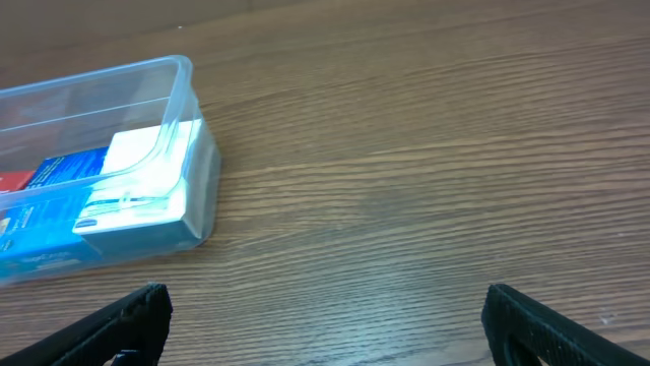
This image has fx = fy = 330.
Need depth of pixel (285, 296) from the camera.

I'd estimate 22.5 cm.

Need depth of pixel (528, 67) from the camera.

I'd estimate 34.4 cm.

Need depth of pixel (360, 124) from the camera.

I'd estimate 32.6 cm.

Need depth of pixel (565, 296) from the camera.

I'd estimate 19.7 cm.

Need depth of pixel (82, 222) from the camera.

I'd estimate 23.2 cm.

